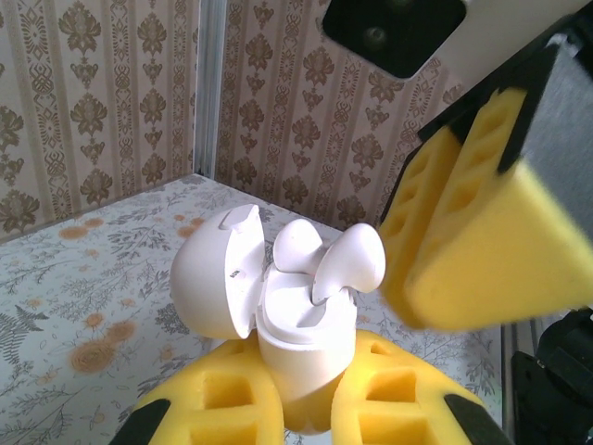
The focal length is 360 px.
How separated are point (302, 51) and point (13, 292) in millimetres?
626

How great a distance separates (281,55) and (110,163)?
40.4 centimetres

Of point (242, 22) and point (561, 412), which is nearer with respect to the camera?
point (561, 412)

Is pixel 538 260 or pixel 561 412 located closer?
pixel 538 260

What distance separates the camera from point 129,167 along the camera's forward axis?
74.0 cm

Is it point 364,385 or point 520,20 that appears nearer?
point 364,385

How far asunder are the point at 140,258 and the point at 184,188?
0.877 ft

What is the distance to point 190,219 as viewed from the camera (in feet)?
2.249

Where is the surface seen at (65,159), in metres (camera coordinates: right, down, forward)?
(-0.401, -0.108, 0.612)

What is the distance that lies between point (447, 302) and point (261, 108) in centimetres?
78.6

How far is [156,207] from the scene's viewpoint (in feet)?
2.301

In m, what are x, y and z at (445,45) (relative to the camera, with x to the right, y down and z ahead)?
(0.052, -0.063, 0.127)

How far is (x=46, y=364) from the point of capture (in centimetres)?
37.7

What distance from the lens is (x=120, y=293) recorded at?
0.486 metres

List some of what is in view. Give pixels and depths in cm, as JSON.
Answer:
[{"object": "charging case", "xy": [296, 339], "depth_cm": 6.6}]

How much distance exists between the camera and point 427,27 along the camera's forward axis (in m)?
0.120

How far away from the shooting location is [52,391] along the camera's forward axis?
1.162ft

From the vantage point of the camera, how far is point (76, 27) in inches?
21.85
